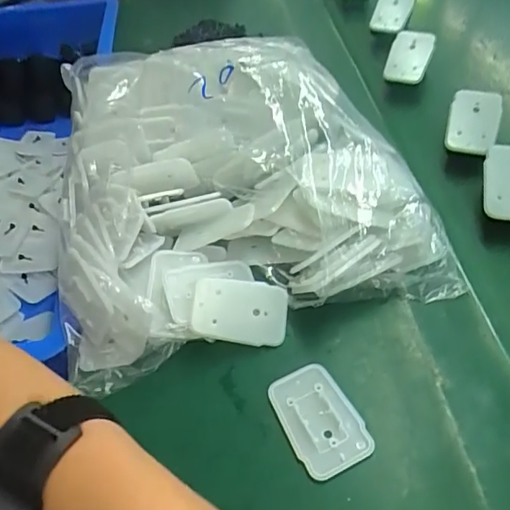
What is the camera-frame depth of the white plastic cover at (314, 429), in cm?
32.4
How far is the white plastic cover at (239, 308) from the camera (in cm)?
36.4
